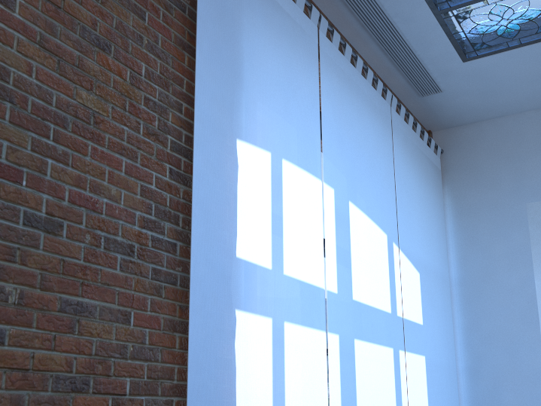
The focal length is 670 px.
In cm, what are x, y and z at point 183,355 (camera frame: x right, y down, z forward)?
(-36, 64, 277)

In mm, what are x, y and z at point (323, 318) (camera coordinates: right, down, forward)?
(307, 663, 3833)

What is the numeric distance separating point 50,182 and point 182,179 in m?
0.78

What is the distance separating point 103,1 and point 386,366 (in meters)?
3.06

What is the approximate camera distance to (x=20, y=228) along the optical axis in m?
2.14

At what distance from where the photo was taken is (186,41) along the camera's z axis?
319cm

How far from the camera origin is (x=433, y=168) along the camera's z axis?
21.1 feet

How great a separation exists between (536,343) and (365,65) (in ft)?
9.35

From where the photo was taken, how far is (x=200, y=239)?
2.88m

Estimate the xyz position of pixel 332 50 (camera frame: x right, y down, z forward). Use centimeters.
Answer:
(42, -104, 462)

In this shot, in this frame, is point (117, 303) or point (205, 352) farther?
point (205, 352)

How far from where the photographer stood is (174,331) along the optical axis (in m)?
2.74

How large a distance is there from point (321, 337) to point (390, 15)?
2.46 m

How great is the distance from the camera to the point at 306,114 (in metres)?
4.07

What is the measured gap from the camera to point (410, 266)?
17.6 ft

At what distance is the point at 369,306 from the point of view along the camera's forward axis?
14.7 ft

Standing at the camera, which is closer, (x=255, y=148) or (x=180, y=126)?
(x=180, y=126)

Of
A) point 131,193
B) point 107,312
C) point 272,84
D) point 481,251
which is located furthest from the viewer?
point 481,251

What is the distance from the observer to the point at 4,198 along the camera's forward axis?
6.89ft

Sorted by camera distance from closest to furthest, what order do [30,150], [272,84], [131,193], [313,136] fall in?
[30,150] → [131,193] → [272,84] → [313,136]

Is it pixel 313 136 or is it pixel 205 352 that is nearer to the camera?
pixel 205 352

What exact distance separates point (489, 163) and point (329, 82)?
2669 millimetres

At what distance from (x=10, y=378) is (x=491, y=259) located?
510 centimetres
